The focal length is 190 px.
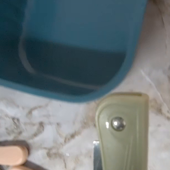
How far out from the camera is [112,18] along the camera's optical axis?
22.0 cm

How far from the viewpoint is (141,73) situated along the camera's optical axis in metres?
0.204

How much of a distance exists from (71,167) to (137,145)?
169 mm

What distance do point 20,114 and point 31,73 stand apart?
0.052 m

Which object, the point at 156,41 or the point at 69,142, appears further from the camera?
the point at 69,142

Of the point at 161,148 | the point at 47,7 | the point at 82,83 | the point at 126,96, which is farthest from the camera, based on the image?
the point at 47,7

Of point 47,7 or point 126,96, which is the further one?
point 47,7

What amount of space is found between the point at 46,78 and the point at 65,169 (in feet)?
0.340

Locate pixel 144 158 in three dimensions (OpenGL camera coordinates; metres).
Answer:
(0.025, -0.029, -0.073)

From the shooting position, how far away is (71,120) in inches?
9.00

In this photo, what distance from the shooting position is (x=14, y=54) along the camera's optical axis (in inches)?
9.46

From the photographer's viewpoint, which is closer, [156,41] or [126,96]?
[126,96]

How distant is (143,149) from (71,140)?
162mm

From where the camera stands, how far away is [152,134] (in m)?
0.192

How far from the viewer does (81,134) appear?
0.222 m

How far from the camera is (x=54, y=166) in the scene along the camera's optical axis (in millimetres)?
230

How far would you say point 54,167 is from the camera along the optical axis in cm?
23.0

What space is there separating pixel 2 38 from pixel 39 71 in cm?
4.8

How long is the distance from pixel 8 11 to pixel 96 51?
102mm

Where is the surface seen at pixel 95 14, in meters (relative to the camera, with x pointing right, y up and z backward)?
(0.014, 0.074, -0.228)

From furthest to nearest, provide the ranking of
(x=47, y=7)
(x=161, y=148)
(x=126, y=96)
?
(x=47, y=7), (x=161, y=148), (x=126, y=96)

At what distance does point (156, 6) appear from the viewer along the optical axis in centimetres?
20.6

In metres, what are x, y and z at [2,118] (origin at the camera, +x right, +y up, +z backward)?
(-0.102, -0.042, -0.262)
